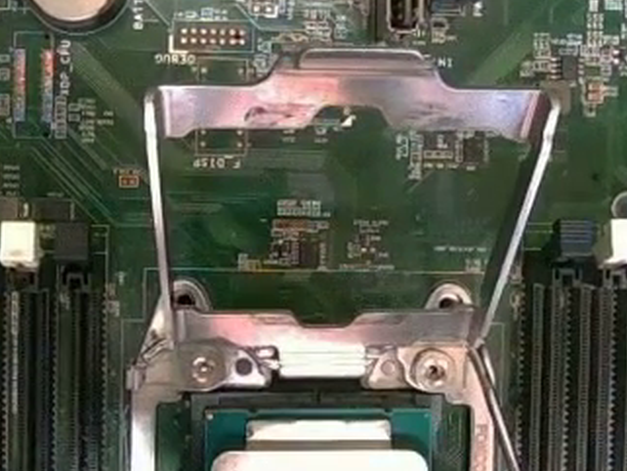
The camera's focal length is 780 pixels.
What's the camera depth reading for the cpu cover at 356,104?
The cpu cover at 356,104 sits 15.8 centimetres from the camera.
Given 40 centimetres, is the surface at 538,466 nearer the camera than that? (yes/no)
yes
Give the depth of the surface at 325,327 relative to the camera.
The surface at 325,327 lies at roughly 15.8 centimetres from the camera.
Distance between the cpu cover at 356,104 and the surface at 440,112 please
The distance of the cpu cover at 356,104 from the surface at 440,112 is about 1.9 centimetres.
